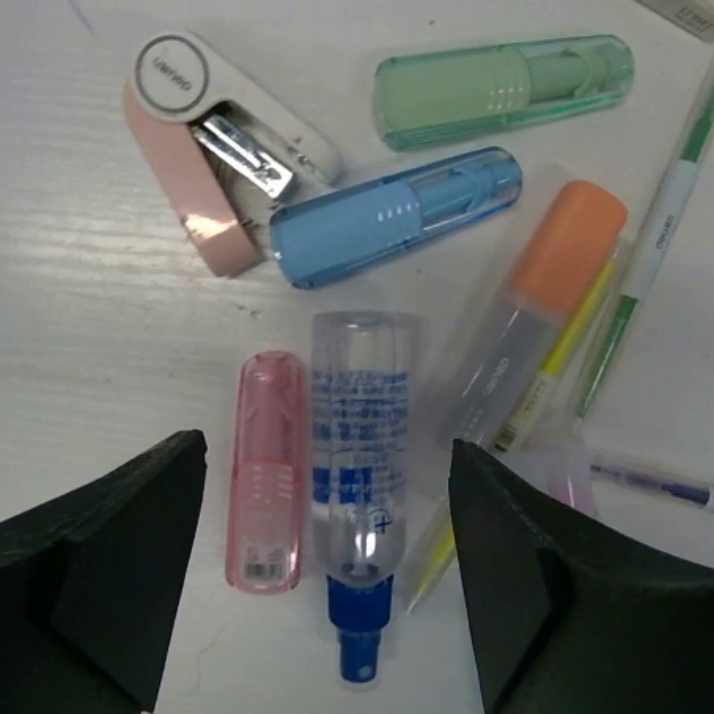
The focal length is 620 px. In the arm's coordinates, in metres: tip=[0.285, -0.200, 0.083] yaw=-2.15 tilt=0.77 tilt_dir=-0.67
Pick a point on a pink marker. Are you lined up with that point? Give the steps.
Pink marker: pixel (269, 460)
Going straight down, the gripper lands at: (316, 417)
Gap right in the picture: about -0.014 m
Gap up in the picture: about -0.017 m
Picture right, in the arm's axes = (cos(yaw), sin(yaw)) = (cos(-2.15), sin(-2.15)) = (-0.547, -0.837)
Picture up, in the arm's axes = (-sin(yaw), cos(yaw)) = (0.837, -0.547)
Move = gap right * picture right + gap up * picture up = -0.014 * (-0.547, -0.837) + (-0.017) * (0.837, -0.547) = (-0.007, 0.021) m
Goal = tip + move = (0.285, -0.200) + (-0.007, 0.021) = (0.278, -0.179) m
Length of the move = sqrt((-0.007)^2 + 0.021^2) = 0.022 m
Lined up (within 0.02 m)? 0.022 >= 0.02, so no
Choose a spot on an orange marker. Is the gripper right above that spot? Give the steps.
Orange marker: pixel (573, 244)
Going straight down, the gripper lands at: (316, 417)
Gap right in the picture: about 0.083 m
Gap up in the picture: about 0.056 m
Picture right, in the arm's axes = (cos(yaw), sin(yaw)) = (cos(-2.15), sin(-2.15)) = (-0.547, -0.837)
Picture up, in the arm's axes = (-sin(yaw), cos(yaw)) = (0.837, -0.547)
Move = gap right * picture right + gap up * picture up = 0.083 * (-0.547, -0.837) + 0.056 * (0.837, -0.547) = (0.001, -0.100) m
Goal = tip + move = (0.285, -0.200) + (0.001, -0.100) = (0.286, -0.300) m
Length of the move = sqrt(0.001^2 + (-0.100)^2) = 0.100 m
Lined up (within 0.02 m)? 0.100 >= 0.02, so no
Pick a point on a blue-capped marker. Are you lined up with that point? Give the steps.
Blue-capped marker: pixel (327, 236)
Going straight down, the gripper lands at: (316, 417)
Gap right in the picture: about 0.004 m
Gap up in the picture: about 0.058 m
Picture right, in the arm's axes = (cos(yaw), sin(yaw)) = (cos(-2.15), sin(-2.15)) = (-0.547, -0.837)
Picture up, in the arm's axes = (-sin(yaw), cos(yaw)) = (0.837, -0.547)
Move = gap right * picture right + gap up * picture up = 0.004 * (-0.547, -0.837) + 0.058 * (0.837, -0.547) = (0.046, -0.035) m
Goal = tip + move = (0.285, -0.200) + (0.046, -0.035) = (0.331, -0.235) m
Length of the move = sqrt(0.046^2 + (-0.035)^2) = 0.058 m
Lined up (within 0.02 m)? 0.058 >= 0.02, so no
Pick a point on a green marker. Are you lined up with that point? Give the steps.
Green marker: pixel (670, 200)
Going straight down, the gripper lands at: (316, 417)
Gap right in the picture: about 0.124 m
Gap up in the picture: about 0.072 m
Picture right, in the arm's axes = (cos(yaw), sin(yaw)) = (cos(-2.15), sin(-2.15)) = (-0.547, -0.837)
Picture up, in the arm's axes = (-sin(yaw), cos(yaw)) = (0.837, -0.547)
Move = gap right * picture right + gap up * picture up = 0.124 * (-0.547, -0.837) + 0.072 * (0.837, -0.547) = (-0.008, -0.143) m
Goal = tip + move = (0.285, -0.200) + (-0.008, -0.143) = (0.277, -0.343) m
Length of the move = sqrt((-0.008)^2 + (-0.143)^2) = 0.143 m
Lined up (within 0.02 m)? 0.143 >= 0.02, so no
